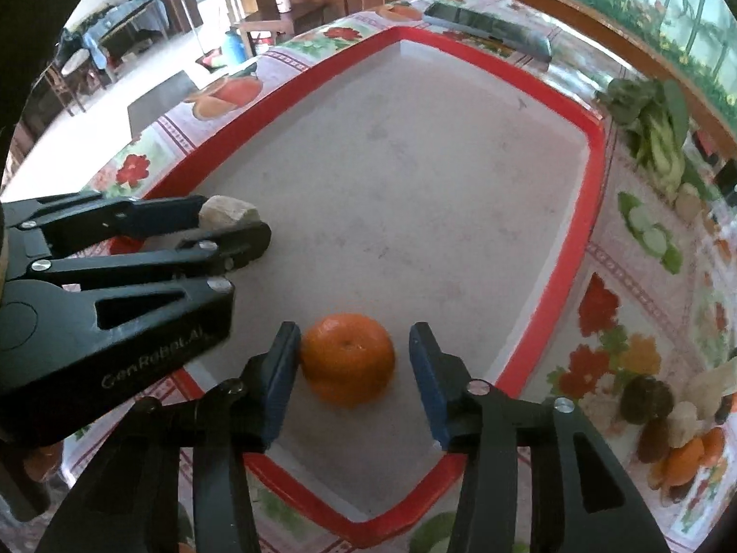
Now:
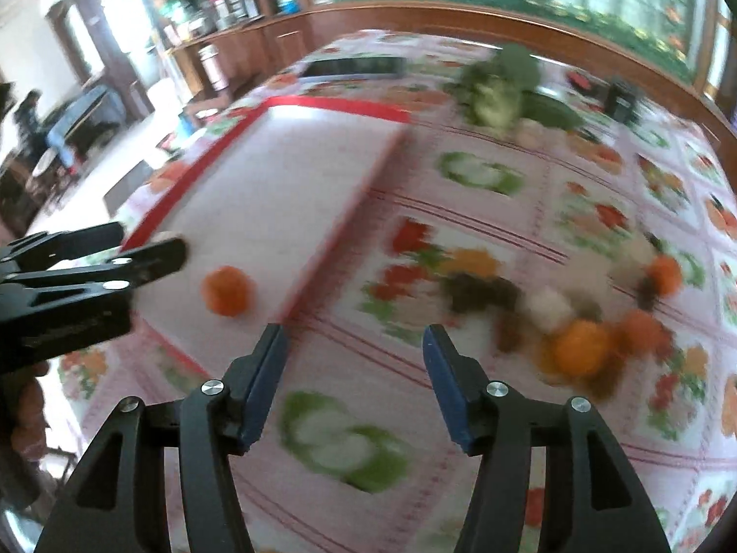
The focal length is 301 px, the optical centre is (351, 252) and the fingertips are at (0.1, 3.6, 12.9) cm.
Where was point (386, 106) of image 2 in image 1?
[562, 97]
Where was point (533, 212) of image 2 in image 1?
[684, 301]
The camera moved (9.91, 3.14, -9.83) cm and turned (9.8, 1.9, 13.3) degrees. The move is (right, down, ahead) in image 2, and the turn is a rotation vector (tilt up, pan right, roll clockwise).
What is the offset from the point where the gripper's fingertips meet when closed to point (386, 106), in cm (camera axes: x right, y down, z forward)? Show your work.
Match in image 1: (562, 97)
Lens distortion: too large to triangulate
Estimated depth ~ 28.6 cm
Right of the camera ~ 3.6 cm
Down from the camera ~ -15.2 cm
Offset = (right, down, depth) - fingertips = (3.6, -15.2, 28.6) - (0.1, 3.6, 12.9) = (3.5, -18.8, 15.7) cm
Between the fingers? no
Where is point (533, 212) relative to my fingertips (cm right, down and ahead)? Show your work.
Match in image 1: (684, 301)
Lens distortion: too large to triangulate
Estimated depth ~ 21.7 cm
Right of the camera ~ 15.2 cm
Down from the camera ~ -3.3 cm
Offset = (right, down, depth) - fingertips = (15.2, -3.3, 21.7) - (0.1, 3.6, 12.9) = (15.1, -6.9, 8.8) cm
Between the fingers? no
